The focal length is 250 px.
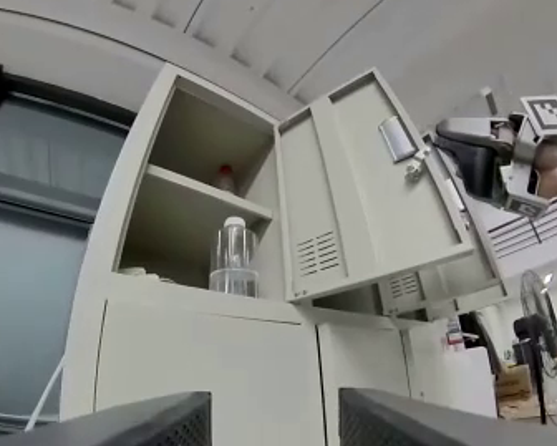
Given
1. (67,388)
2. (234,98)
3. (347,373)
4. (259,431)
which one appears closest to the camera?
(67,388)

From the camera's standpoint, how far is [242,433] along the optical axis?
8.47 inches

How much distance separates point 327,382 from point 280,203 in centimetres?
31.7

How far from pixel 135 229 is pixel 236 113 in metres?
0.338

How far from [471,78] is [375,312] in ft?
5.147

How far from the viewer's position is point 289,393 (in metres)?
0.276

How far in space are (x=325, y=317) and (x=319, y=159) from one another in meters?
0.284

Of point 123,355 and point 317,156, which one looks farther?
point 317,156

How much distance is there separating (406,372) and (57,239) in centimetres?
122.9

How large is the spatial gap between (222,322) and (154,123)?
31.5 centimetres

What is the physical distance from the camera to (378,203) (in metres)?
0.354

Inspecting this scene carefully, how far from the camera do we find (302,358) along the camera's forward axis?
12.52 inches

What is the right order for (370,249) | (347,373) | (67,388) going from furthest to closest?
(347,373) → (370,249) → (67,388)

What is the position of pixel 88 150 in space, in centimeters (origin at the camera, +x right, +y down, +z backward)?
(-98.7, -41.7, -113.3)

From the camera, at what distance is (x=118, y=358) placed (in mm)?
188

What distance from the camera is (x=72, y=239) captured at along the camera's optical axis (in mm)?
820

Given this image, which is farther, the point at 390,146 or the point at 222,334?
the point at 390,146

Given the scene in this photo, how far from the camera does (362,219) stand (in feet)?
1.142

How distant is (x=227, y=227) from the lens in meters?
0.449

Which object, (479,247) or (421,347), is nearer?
(479,247)

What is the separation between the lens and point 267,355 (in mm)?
288

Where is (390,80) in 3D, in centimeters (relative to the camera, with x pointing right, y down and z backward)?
(73.6, -97.1, -153.2)

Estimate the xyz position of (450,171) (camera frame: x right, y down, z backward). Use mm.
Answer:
(397, -131, -525)
